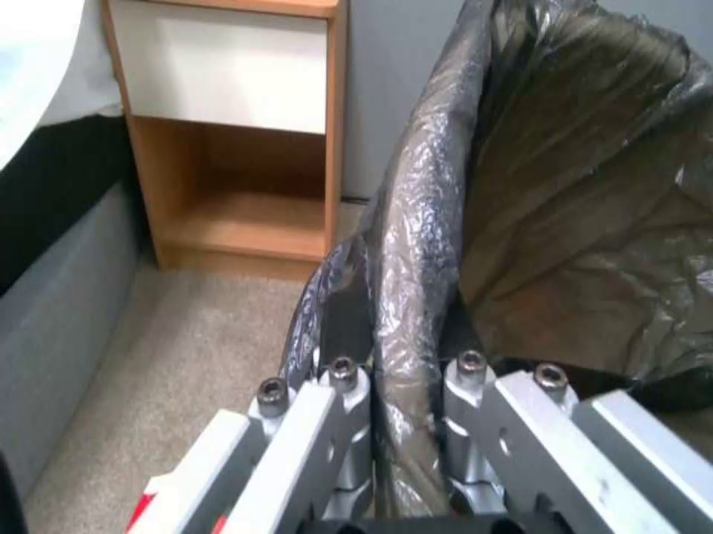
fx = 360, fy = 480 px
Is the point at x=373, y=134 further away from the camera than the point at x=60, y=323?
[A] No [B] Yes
[B]
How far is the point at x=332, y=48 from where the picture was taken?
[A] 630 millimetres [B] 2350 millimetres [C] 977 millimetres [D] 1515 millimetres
[A]
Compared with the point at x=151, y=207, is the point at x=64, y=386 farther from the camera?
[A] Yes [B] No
[B]
